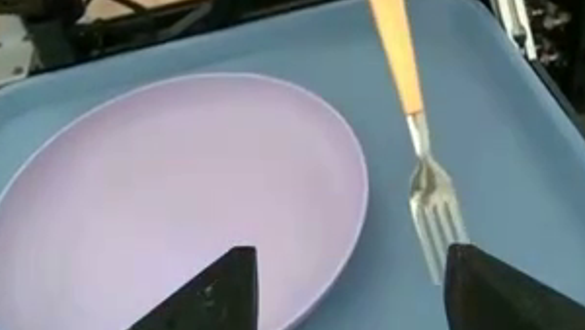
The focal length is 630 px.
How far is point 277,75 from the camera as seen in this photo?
51.8cm

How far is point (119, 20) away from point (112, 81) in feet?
0.254

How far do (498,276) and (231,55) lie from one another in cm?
47.2

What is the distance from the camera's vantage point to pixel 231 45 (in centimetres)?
54.1

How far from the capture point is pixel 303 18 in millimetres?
541

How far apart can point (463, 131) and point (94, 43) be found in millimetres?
340

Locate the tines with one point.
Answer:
(441, 225)

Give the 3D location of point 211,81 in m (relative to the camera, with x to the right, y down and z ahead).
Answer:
(-0.061, -0.063, 0.476)

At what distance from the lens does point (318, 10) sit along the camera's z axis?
1.775ft

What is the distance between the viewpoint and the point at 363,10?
53.9cm

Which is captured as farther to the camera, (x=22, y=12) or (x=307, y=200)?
(x=22, y=12)

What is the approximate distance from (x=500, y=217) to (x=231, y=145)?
0.192 m

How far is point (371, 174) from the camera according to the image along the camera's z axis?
42.6 centimetres

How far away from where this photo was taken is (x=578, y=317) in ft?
0.252

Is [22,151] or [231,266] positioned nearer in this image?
[231,266]

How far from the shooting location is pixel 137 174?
0.454m

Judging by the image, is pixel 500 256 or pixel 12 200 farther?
pixel 12 200

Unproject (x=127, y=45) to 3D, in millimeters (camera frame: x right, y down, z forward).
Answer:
(-148, -107, 570)
